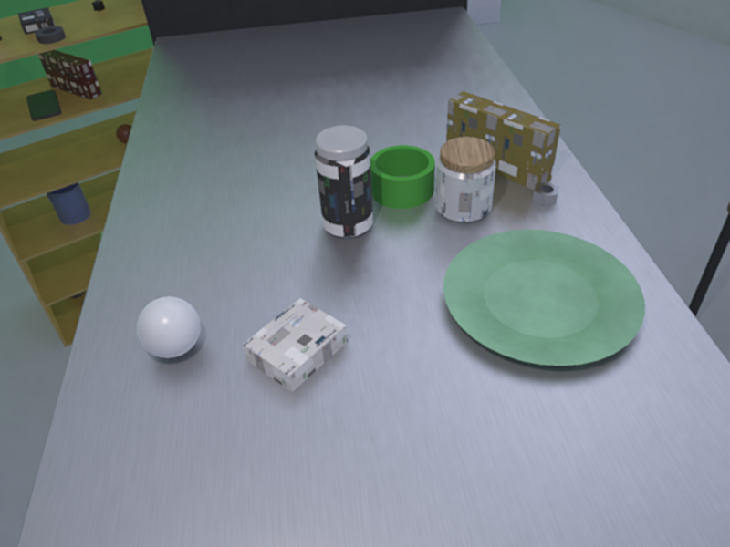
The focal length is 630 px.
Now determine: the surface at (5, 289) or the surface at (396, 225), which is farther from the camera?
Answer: the surface at (5, 289)
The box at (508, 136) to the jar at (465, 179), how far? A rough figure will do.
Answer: 5 inches
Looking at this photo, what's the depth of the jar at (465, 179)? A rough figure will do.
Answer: 32 inches
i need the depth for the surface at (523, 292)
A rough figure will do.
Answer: 29 inches
